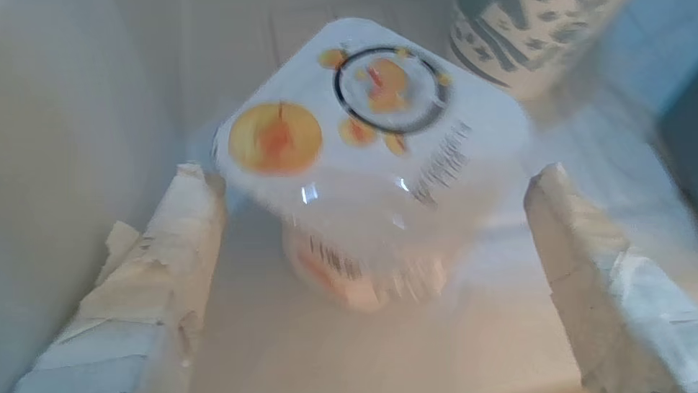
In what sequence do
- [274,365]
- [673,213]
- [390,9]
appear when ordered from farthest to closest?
[390,9] → [673,213] → [274,365]

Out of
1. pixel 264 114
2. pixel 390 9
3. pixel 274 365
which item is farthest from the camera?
pixel 390 9

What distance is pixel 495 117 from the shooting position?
0.119m

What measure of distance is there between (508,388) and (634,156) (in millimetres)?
106

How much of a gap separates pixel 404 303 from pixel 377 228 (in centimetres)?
5.5

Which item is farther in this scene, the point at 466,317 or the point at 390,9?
the point at 390,9

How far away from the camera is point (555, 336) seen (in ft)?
0.508

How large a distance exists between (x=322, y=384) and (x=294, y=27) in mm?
156

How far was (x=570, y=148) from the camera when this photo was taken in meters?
0.188

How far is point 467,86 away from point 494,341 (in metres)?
0.084

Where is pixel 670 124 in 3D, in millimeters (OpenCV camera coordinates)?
(125, -28, 186)

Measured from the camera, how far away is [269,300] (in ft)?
0.496

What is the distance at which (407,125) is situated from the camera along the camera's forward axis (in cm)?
11.4

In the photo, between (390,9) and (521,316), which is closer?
(521,316)

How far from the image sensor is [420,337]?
0.151m

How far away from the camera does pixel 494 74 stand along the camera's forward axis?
189mm

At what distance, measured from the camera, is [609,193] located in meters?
0.180

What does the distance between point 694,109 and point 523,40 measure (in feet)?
0.222

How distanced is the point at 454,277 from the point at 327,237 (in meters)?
0.070

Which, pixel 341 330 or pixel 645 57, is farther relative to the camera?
pixel 645 57

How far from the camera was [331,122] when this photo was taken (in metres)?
0.111

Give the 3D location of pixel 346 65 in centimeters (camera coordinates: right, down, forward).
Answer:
(-0.1, -3.2, 11.8)

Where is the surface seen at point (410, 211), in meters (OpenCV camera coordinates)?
(0.014, 0.004, 0.111)
